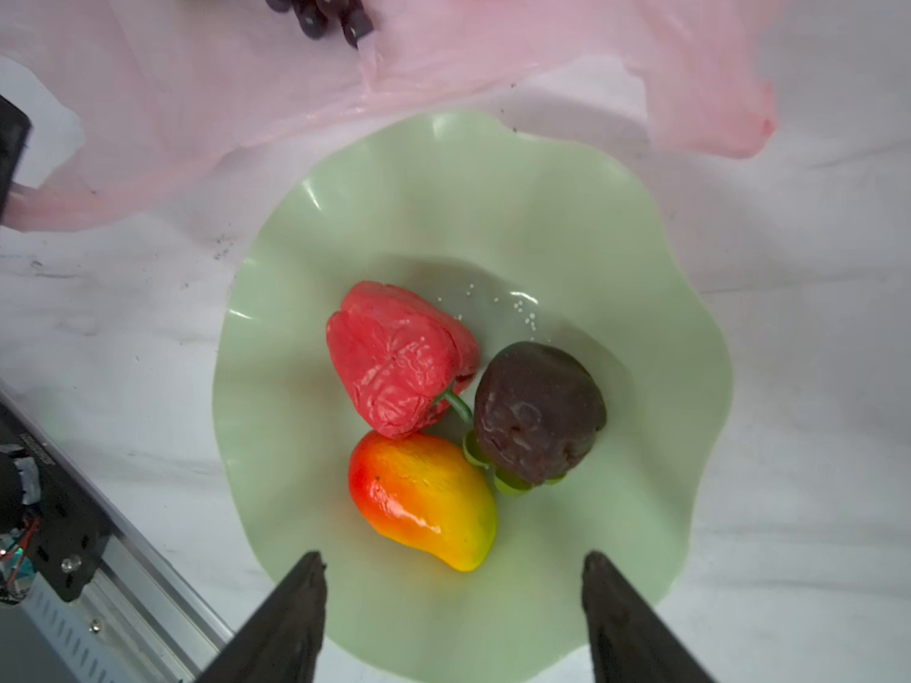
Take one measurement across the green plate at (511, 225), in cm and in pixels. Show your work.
True size ≈ 21.9 cm
Opposite edges: (239, 513), (689, 285)
Size in pixels = √((689 - 239)² + (513 - 285)²) = 504 px
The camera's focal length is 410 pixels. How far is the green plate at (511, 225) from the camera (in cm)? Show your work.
Distance from the camera = focal length × true size / size in pixels = 410 × 21.9 / 504 = 17.8 cm
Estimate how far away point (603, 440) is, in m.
0.187
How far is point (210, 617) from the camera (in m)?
0.285
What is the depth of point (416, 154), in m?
0.183
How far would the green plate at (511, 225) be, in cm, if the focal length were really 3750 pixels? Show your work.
Distance from the camera = focal length × true size / size in pixels = 3750 × 21.9 / 504 = 162.9 cm
